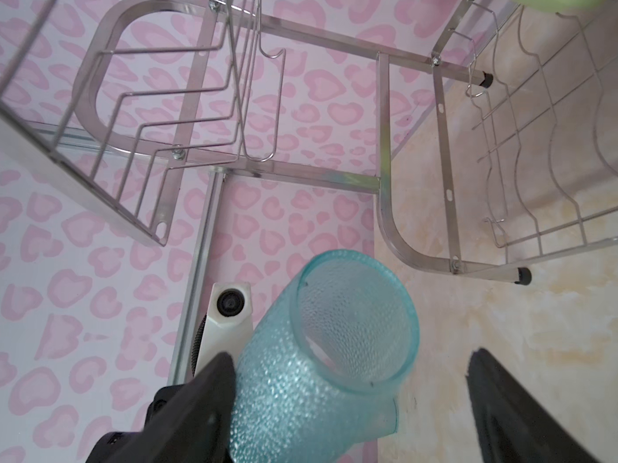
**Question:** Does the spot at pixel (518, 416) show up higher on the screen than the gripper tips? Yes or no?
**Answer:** No.

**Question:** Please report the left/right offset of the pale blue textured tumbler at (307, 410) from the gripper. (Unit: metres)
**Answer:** For the pale blue textured tumbler at (307, 410): 0.013 metres left.

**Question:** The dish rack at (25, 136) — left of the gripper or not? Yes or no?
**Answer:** yes

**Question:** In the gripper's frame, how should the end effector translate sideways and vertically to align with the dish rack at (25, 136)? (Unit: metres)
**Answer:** The sideways and vertical offset from the gripper's axis to the dish rack at (25, 136) is 0.092 metres left and 0.064 metres up.

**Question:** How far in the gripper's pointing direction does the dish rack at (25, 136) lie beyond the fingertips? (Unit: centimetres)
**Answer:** 2.4 centimetres along the approach axis.

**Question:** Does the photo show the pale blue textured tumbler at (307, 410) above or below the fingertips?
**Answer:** The pale blue textured tumbler at (307, 410) appears below the fingertips in the photo.

